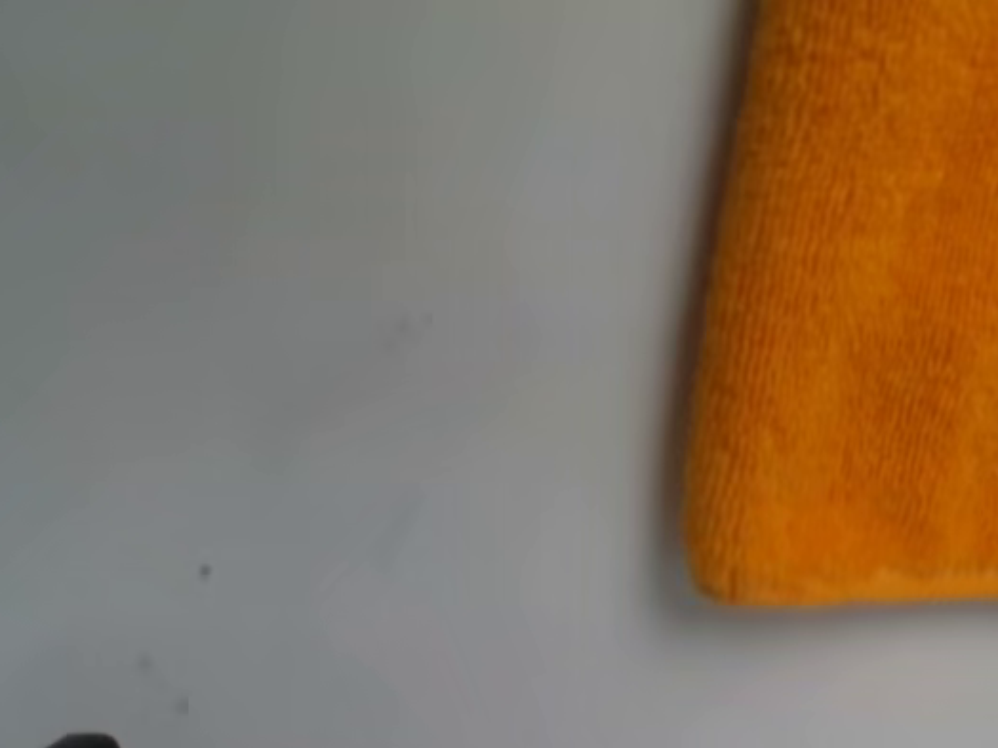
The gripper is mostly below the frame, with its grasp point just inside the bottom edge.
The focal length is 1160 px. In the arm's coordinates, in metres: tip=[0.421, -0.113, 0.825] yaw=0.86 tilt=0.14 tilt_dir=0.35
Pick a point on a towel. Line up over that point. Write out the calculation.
Towel: pixel (928, 415)
Going straight down, the gripper lands at: (497, 400)
Offset right in the picture ≈ 0.074 m
Offset up in the picture ≈ -0.002 m
Picture right, in the arm's axes = (cos(yaw), sin(yaw)) = (cos(0.86), sin(0.86)) = (0.652, 0.758)
Picture up, in the arm's axes = (-sin(yaw), cos(yaw)) = (-0.758, 0.652)
Move = offset right × picture right + offset up × picture up = 0.074 × (0.652, 0.758) + (-0.002) × (-0.758, 0.652) = (0.050, 0.055) m
New position = tip + move = (0.421, -0.113) + (0.050, 0.055) = (0.471, -0.058) m
Distance to move = √(0.050² + 0.055²) = 0.074 m
Lined up before the move (within 0.02 m)? 0.074 ≥ 0.02, so no
